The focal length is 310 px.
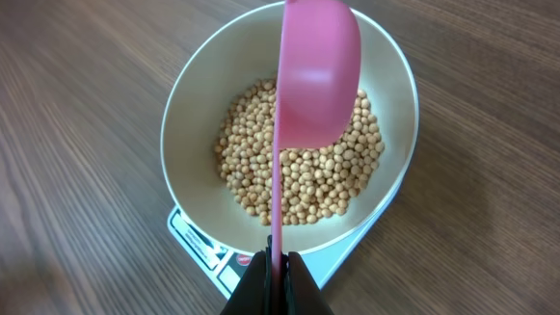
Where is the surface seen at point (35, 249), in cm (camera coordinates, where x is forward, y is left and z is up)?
(37.8, 29.9, -11.3)

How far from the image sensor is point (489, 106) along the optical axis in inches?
9.70

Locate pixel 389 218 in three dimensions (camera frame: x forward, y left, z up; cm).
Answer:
(25.2, -8.8, -4.9)

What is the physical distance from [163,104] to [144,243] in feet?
0.511

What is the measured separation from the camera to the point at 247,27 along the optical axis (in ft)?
0.745

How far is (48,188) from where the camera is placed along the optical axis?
15.58 inches

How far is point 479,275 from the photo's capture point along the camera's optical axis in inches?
8.78

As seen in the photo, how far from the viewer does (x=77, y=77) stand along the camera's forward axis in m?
0.428

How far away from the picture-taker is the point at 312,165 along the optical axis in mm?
228

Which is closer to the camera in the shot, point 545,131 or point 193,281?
point 545,131

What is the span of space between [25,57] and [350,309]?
588 mm

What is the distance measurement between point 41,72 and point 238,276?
0.441 metres

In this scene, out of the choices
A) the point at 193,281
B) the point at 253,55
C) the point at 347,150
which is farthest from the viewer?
the point at 193,281

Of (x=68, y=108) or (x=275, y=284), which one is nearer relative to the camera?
(x=275, y=284)

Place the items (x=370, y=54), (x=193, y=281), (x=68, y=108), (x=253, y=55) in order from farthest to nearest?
(x=68, y=108) → (x=193, y=281) → (x=253, y=55) → (x=370, y=54)

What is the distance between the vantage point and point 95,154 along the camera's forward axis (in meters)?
0.381

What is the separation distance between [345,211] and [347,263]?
0.062 meters

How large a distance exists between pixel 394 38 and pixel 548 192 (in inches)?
6.80

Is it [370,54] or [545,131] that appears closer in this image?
[370,54]

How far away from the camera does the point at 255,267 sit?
0.265 ft

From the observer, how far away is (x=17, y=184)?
1.373ft

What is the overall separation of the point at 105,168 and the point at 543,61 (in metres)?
0.442

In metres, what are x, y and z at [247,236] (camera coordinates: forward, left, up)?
(0.204, 0.021, -0.051)
